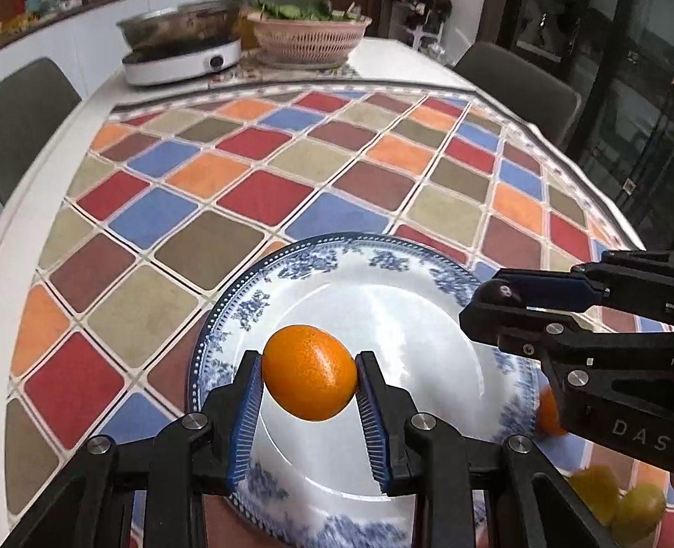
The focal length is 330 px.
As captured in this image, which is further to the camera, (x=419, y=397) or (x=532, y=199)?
(x=532, y=199)

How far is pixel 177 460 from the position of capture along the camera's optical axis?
0.06 meters

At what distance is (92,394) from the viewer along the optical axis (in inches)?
6.24

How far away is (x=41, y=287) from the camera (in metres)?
0.20

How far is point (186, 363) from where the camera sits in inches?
7.26

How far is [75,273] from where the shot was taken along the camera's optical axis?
21.3cm

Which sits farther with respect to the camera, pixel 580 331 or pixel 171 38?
pixel 171 38

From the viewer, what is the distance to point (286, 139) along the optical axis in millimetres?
360

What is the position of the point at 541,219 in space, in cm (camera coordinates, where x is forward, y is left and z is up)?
(32.5, -23.8, 6.3)

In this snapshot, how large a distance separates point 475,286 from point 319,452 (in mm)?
159

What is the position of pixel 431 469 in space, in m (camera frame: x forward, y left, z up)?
(0.062, -0.022, -0.043)

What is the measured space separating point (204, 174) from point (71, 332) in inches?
7.89

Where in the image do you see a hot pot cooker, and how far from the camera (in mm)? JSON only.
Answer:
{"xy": [181, 49], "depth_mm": 444}

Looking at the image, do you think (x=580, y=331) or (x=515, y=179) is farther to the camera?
(x=515, y=179)

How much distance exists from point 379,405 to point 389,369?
4.39 inches

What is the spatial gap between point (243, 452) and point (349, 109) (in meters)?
0.46

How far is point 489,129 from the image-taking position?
1.532 ft

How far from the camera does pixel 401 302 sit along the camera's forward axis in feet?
0.74

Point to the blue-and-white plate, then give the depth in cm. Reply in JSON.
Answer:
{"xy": [339, 265], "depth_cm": 23.5}
